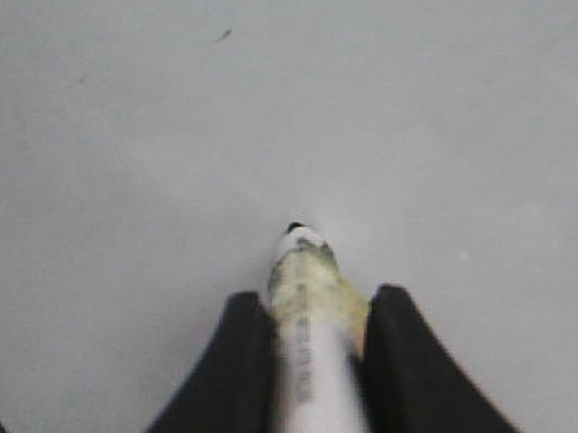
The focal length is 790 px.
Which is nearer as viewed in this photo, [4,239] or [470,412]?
[470,412]

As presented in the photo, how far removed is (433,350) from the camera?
96 millimetres

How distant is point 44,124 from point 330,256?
4.16 inches

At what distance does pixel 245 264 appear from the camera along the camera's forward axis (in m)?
0.208

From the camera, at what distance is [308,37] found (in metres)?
0.188

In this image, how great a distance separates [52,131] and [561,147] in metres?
0.145

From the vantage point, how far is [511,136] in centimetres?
16.8

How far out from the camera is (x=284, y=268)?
0.538 feet

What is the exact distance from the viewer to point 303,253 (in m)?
0.172

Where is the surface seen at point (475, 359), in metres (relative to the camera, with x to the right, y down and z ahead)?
(0.042, 0.032, 0.181)

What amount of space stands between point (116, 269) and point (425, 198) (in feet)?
0.316

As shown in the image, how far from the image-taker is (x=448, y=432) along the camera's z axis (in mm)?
79

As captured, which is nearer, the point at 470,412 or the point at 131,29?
the point at 470,412

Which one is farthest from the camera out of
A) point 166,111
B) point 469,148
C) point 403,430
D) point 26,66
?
point 26,66

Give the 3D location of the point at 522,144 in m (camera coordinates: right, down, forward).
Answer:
(0.050, -0.016, 0.167)

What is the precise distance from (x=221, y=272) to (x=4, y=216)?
80 mm

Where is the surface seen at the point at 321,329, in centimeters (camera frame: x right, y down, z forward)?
(0.5, 1.7, 12.0)

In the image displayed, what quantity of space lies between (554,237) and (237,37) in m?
0.091

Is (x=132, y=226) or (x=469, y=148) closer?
(x=469, y=148)

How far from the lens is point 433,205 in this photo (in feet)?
0.589

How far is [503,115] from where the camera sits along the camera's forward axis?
0.552 feet

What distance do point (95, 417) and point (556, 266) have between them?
14.3 centimetres

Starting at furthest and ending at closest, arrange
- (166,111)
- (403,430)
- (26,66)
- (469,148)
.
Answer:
(26,66)
(166,111)
(469,148)
(403,430)
